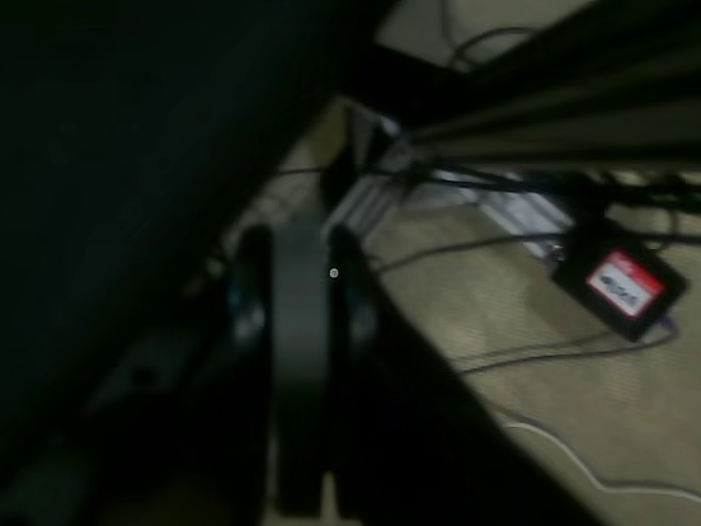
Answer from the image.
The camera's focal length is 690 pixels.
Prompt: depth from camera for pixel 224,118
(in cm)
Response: Pixel 224,118 sits about 17.0 cm away.

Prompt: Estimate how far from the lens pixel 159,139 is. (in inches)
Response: 6.6 in or so.

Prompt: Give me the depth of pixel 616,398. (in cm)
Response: 92.3 cm or so.

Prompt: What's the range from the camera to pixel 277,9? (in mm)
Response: Maybe 163 mm.

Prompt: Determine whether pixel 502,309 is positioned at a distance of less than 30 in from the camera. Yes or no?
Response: no

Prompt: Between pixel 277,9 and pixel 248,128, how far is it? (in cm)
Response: ~2.8 cm

